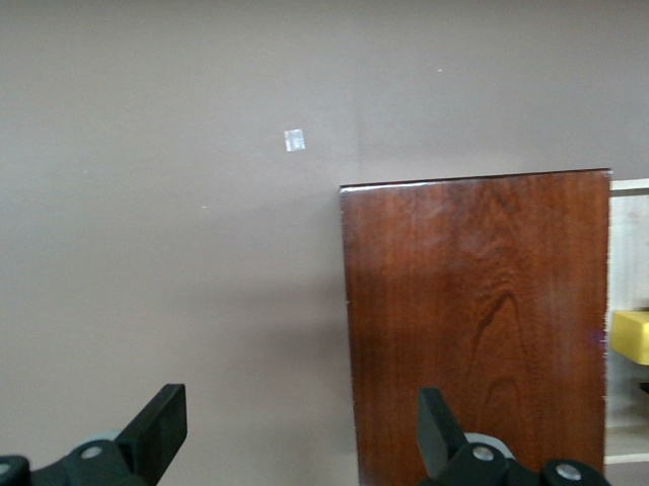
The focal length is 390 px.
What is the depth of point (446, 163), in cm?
57.1
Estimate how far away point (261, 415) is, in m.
0.623
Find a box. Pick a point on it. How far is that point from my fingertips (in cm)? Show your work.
Where the fingertips would meet: at (302, 395), depth: about 16.4 cm
Box: at (634, 337), depth: about 43.9 cm
Ahead = object depth - fingertip depth = 43.9 - 16.4 = 27.5 cm
Right of the fingertips: about 35.6 cm
Down from the fingertips: about 4.0 cm
Distance = sqrt(ahead^2 + right^2 + down^2) = sqrt(27.5^2 + 35.6^2 + 4.0^2) = 45.2 cm
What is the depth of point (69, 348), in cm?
61.4
